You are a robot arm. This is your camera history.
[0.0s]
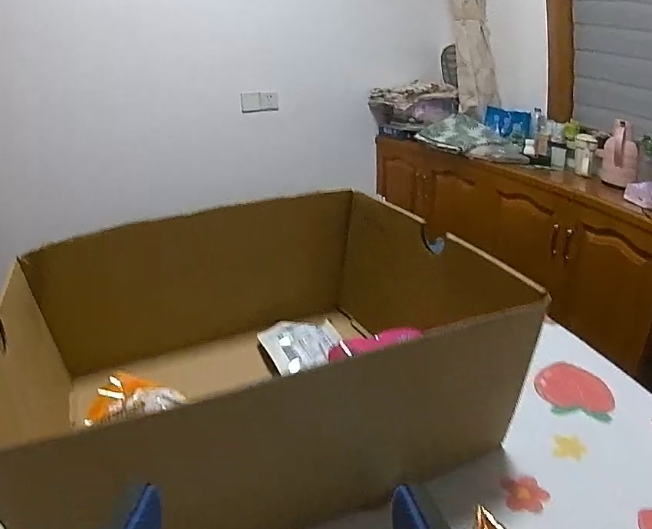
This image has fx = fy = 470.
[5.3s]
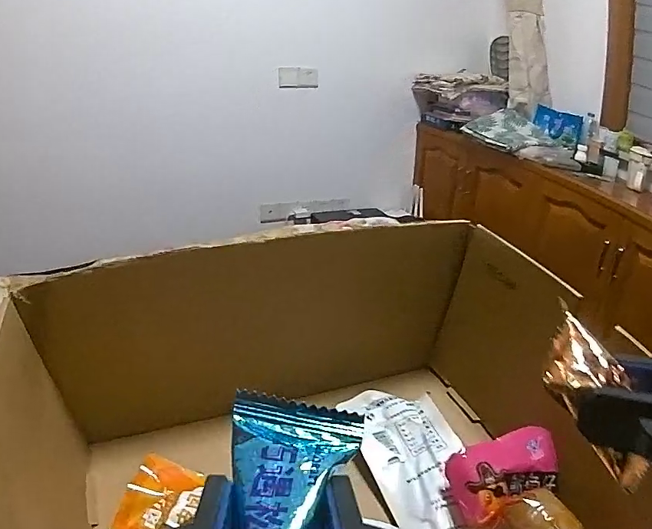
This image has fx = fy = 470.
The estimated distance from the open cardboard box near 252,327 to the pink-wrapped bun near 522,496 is 19 centimetres.
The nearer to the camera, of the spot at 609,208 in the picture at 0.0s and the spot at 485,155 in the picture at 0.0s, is the spot at 609,208 in the picture at 0.0s.
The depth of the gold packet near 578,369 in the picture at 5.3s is 13 centimetres.
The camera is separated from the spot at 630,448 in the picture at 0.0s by 29 centimetres.
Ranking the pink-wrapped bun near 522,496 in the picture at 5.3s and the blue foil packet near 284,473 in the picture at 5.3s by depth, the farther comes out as the pink-wrapped bun.
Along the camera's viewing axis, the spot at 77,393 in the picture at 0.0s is 34 centimetres out.
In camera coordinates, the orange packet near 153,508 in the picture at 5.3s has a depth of 21 centimetres.
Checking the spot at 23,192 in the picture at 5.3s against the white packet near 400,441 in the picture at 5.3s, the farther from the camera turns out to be the spot at 23,192 in the picture at 5.3s.
